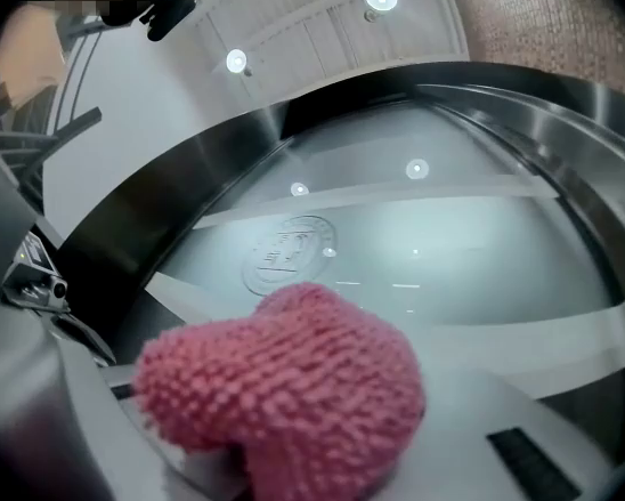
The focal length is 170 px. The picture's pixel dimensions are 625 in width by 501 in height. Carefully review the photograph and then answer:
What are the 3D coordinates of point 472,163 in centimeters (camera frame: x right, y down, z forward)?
(23.2, -12.6, 17.6)

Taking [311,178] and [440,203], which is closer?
[440,203]

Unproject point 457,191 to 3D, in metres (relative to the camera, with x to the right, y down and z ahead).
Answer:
(0.171, -0.070, 0.158)

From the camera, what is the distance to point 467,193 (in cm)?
15.0

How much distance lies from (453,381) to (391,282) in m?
0.082

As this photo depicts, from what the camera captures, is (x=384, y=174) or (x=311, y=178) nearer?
(x=384, y=174)

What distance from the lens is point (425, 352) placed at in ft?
0.286

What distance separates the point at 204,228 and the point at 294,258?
0.311m

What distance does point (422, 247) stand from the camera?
0.447 feet

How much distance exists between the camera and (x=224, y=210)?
1.336ft

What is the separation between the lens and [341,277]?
15.1 cm

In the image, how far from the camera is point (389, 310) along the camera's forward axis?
0.115 metres

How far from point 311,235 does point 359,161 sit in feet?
0.672

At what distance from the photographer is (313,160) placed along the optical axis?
407 mm

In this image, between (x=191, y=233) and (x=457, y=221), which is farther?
(x=191, y=233)

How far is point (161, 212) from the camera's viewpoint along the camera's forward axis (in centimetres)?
41.5

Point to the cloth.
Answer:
[289,402]

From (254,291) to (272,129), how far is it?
97.9cm
